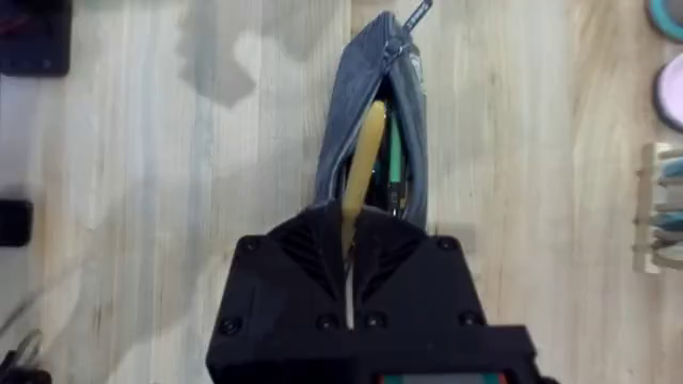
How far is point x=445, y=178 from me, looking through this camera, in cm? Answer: 39.1 cm
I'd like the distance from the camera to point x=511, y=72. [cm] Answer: 39.6 cm
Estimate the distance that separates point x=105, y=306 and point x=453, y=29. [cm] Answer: 44.8 cm
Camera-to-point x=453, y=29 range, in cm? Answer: 39.8 cm
